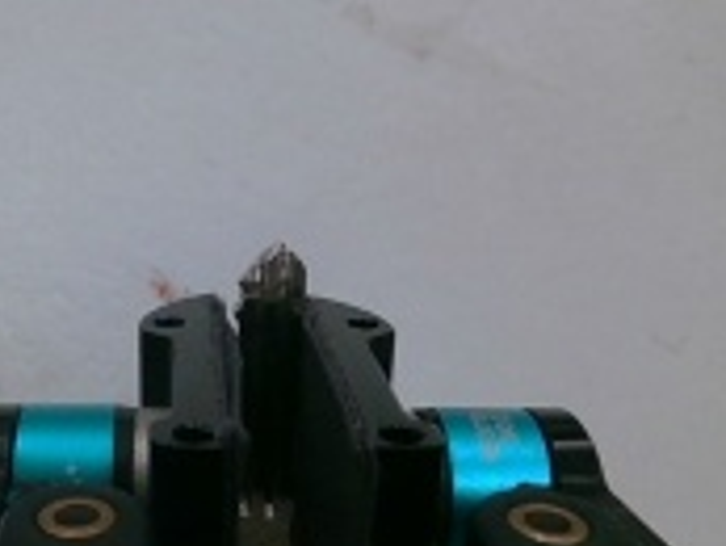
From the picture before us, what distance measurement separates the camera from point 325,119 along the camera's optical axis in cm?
21.2

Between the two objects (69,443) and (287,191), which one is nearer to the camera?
(69,443)

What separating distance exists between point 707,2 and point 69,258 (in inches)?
6.98

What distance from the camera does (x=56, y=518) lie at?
0.07 meters

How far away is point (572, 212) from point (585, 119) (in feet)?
0.09

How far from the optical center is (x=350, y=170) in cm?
20.6

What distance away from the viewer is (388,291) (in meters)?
0.19

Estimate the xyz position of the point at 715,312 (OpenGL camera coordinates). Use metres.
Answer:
(0.072, -0.009, -0.209)

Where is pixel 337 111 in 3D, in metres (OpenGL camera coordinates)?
(-0.007, 0.037, -0.214)

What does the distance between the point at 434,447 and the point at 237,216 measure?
4.77 inches

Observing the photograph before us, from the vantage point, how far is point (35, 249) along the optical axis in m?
0.18

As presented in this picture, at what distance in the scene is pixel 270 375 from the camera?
0.10 m

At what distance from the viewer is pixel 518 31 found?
239 millimetres

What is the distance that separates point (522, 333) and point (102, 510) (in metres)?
0.14

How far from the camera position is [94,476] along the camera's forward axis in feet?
0.26

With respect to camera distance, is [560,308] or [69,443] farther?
[560,308]

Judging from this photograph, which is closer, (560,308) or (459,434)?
(459,434)

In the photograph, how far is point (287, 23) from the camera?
22.4cm

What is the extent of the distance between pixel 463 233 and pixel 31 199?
0.303ft

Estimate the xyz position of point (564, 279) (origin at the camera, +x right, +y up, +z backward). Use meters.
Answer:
(0.041, -0.002, -0.205)

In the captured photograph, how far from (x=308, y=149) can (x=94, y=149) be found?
4.7cm
